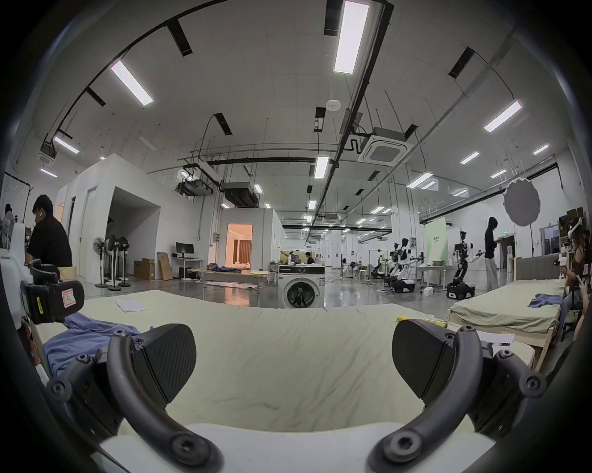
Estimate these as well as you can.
Let me know the depth of the spot at pixel (378, 219). Report lengths in m.
Answer:
The camera is 8.77 m from the spot at pixel (378, 219).
Let me know the depth of the spot at pixel (318, 381). Report lengths in m.
Answer:
The camera is 0.37 m from the spot at pixel (318, 381).
Let me know the depth of the spot at pixel (202, 222). Report lengths in m.
Answer:
The camera is 6.46 m from the spot at pixel (202, 222).
